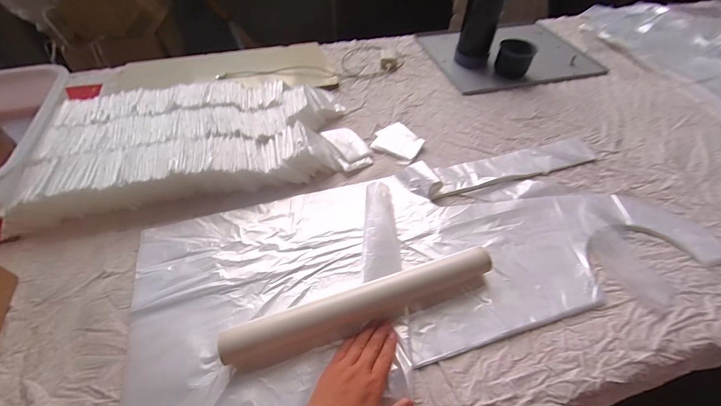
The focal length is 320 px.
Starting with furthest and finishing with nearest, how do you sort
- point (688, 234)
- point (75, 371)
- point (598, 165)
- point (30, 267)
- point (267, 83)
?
point (267, 83)
point (598, 165)
point (688, 234)
point (30, 267)
point (75, 371)

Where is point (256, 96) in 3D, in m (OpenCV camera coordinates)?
(-0.219, -0.223, 0.661)

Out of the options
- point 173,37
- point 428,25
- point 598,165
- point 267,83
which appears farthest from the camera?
point 428,25

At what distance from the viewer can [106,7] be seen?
4.044ft

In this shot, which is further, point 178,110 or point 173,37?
point 173,37

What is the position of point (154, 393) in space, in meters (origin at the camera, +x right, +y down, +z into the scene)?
(-0.231, 0.213, 0.355)

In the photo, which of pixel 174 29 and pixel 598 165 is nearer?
pixel 598 165

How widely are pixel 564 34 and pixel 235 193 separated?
1.090m

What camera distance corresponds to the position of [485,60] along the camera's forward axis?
846mm

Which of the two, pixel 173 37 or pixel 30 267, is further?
pixel 173 37

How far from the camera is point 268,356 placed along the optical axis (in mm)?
379

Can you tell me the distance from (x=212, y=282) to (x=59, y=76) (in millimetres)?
579

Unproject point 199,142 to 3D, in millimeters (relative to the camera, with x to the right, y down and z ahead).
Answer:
(-276, -103, 542)

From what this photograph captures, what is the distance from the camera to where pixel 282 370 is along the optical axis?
37.9cm

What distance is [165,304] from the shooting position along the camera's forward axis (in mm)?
413

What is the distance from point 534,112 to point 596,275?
41.1 cm

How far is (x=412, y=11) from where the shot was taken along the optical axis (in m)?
1.848

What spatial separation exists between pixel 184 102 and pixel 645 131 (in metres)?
0.953

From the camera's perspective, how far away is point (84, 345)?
391 mm

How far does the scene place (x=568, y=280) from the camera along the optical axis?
457 mm

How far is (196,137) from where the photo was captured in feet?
1.803

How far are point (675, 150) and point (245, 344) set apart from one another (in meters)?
0.843

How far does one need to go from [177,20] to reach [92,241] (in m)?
1.701
